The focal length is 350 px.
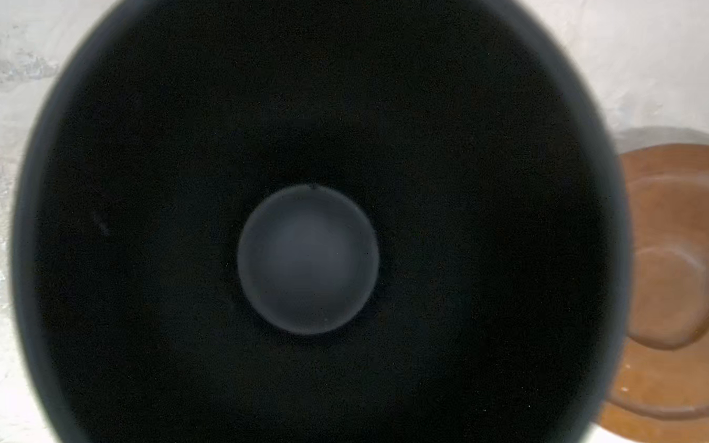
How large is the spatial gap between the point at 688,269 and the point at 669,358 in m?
0.033

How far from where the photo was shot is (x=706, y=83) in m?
0.174

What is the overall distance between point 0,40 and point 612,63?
281 mm

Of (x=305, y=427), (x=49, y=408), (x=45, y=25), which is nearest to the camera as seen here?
(x=49, y=408)

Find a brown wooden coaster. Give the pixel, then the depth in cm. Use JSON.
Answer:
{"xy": [706, 291], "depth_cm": 16.2}

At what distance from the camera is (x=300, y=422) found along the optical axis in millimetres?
86

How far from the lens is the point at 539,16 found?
0.560 feet

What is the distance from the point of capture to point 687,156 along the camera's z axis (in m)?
0.160

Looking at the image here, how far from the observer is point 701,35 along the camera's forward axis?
0.174 m

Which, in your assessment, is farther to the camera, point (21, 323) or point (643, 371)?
point (643, 371)

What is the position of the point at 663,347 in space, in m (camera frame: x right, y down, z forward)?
(0.118, 0.047, 0.160)

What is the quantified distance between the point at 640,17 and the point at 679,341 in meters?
0.123

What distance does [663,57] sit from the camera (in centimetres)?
17.3

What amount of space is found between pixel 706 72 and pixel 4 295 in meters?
0.326

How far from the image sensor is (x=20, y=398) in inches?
5.65

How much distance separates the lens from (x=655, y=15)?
0.174 metres

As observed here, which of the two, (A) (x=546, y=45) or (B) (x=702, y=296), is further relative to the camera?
(B) (x=702, y=296)

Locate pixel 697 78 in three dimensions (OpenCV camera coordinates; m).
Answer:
(0.135, -0.052, 0.174)
